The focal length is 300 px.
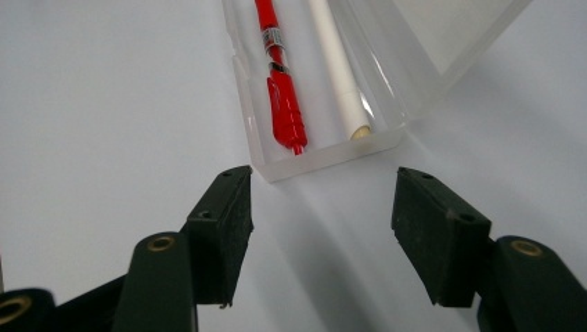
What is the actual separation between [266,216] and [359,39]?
121 mm

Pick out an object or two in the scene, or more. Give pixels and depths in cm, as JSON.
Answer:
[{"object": "pen", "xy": [284, 104], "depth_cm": 15.9}]

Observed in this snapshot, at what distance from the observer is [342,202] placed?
141 mm

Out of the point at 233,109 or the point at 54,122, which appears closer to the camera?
the point at 233,109

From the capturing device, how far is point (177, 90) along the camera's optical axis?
0.625 ft

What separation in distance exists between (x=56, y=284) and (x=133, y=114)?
10.1 centimetres

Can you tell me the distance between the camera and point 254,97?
0.18 metres

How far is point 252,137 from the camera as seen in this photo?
16.5cm

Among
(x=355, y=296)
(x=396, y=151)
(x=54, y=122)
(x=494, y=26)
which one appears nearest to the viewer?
(x=494, y=26)

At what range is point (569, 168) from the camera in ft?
0.43

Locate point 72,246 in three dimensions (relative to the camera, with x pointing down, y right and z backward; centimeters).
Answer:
(4.2, -11.5, -15.6)

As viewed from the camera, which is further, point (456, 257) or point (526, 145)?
point (526, 145)

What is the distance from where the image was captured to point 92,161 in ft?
0.58

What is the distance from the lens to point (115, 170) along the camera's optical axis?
0.17 metres

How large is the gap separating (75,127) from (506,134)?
246mm

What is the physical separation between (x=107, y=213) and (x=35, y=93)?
0.415 ft

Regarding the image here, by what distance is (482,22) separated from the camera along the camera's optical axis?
99mm

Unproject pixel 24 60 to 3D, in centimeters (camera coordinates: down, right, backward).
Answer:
(-8.2, -21.0, -23.3)
